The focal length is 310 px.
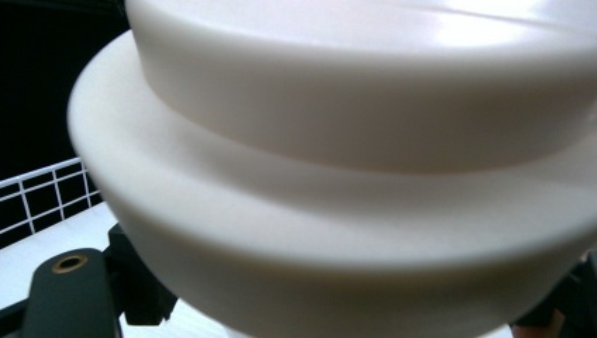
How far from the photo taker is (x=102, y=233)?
263mm
